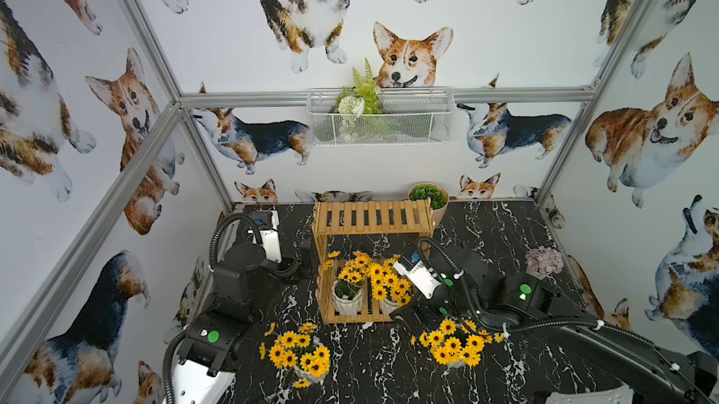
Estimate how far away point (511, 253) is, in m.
1.09
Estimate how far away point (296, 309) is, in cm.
96.8
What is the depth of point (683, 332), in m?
0.72
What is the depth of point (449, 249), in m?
1.12
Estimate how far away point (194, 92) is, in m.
0.94
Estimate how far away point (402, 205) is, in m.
0.85
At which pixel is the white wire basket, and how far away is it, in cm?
(426, 118), 87.0 cm
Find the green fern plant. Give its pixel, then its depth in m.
(361, 98), 0.833 m
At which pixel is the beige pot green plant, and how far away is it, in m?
(438, 196), 1.110 m
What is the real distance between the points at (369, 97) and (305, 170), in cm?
41.8
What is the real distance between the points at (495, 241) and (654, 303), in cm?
44.4
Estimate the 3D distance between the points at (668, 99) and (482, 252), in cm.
59.6
